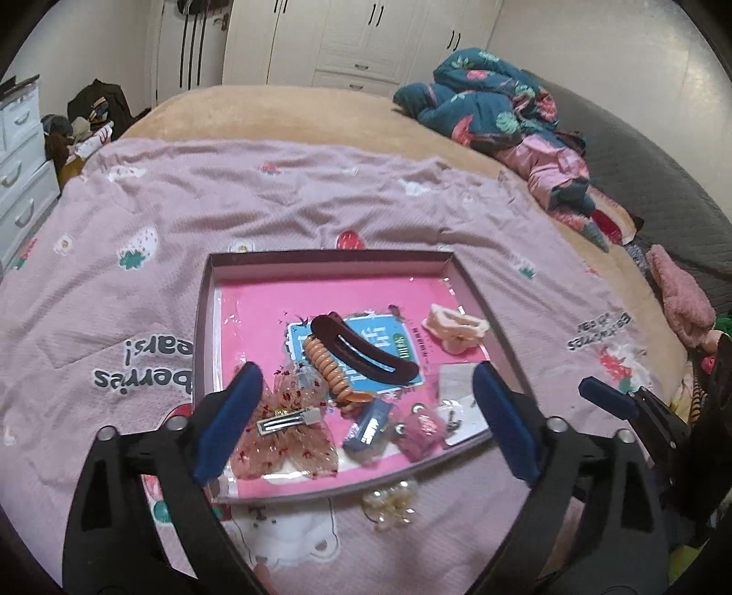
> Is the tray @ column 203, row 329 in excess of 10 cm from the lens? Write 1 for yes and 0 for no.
1
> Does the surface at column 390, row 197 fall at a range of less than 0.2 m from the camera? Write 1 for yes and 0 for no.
0
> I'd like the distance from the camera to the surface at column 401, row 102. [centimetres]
Somewhere near 114.7 cm.
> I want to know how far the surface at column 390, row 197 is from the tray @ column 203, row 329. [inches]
It comes to 13.8 in.
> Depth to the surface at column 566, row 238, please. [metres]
Roughly 0.676 m.
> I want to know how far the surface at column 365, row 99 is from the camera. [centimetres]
Roughly 126.2 cm from the viewpoint.
